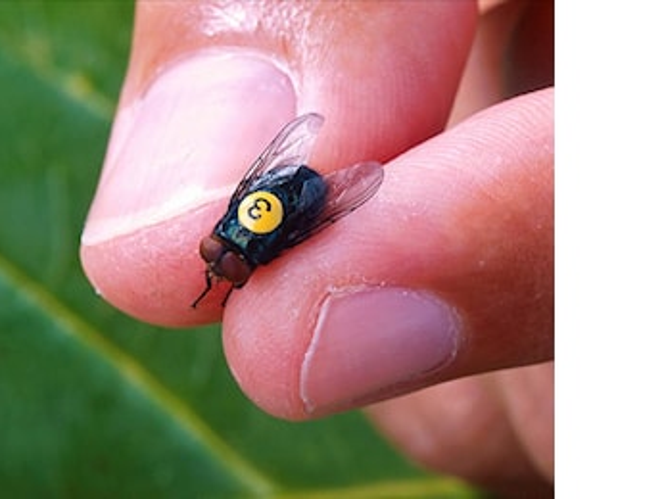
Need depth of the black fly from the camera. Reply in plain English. It's 0.12 metres away.
